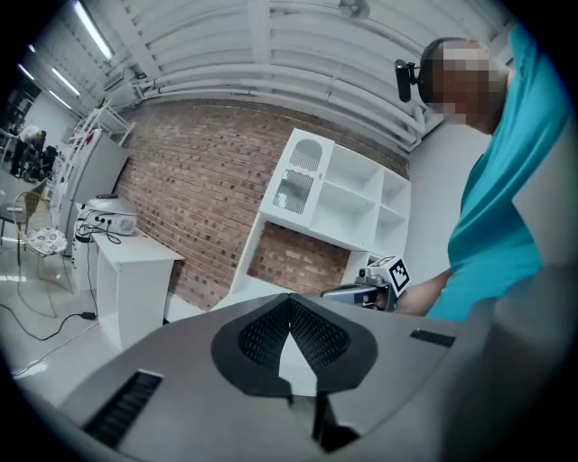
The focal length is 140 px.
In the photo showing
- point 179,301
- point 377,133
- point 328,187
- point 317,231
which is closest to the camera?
point 317,231

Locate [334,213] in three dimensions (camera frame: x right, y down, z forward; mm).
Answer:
(356, -130, 1011)

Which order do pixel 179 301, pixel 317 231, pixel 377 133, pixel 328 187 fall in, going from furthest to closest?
1. pixel 377 133
2. pixel 179 301
3. pixel 328 187
4. pixel 317 231

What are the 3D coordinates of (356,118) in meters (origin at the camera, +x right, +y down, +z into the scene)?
(0.685, -1.127, 1.062)

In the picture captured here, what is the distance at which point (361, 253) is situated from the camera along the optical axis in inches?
32.53

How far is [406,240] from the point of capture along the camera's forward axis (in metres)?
1.08

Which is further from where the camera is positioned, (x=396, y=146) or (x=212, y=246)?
(x=396, y=146)

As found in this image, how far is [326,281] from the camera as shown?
102.8 centimetres

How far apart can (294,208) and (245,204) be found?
506 mm

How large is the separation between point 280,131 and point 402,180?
1.18 metres

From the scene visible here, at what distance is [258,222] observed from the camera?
79.8cm

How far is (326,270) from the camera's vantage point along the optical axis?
1.04 meters

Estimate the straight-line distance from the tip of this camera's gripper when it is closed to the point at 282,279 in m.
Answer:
0.96

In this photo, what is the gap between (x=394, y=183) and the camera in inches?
35.95

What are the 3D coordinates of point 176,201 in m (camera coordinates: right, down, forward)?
(-1.030, -0.266, 1.044)

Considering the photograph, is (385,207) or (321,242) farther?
(321,242)

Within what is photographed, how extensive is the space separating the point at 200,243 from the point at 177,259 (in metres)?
0.23

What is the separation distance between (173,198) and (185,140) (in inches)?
27.50

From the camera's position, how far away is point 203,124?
1.16 meters

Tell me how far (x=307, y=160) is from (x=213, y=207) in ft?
2.72

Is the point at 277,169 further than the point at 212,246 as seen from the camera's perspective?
No

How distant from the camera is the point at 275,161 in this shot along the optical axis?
1.13 metres

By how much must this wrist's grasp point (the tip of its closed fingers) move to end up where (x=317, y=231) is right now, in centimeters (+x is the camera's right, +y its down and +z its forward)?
(15.8, -4.7, 65.4)

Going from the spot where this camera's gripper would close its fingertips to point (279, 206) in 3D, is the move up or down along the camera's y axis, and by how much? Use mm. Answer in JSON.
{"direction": "up", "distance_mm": 189}

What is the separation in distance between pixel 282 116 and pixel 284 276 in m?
1.58

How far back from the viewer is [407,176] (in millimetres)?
1213

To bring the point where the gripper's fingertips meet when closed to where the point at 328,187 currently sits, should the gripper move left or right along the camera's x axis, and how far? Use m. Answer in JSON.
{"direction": "right", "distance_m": 0.250}
